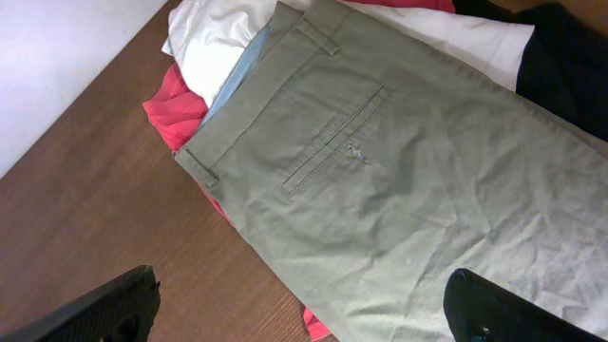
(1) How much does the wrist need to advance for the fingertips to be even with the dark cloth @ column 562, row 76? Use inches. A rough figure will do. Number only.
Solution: 8
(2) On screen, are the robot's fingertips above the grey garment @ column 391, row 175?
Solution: No
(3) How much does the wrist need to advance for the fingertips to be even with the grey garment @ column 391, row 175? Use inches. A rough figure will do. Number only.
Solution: 7
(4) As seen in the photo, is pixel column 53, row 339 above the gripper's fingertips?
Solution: No
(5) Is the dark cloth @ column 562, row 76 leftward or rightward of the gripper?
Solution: right
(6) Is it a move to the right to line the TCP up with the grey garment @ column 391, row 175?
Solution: Yes
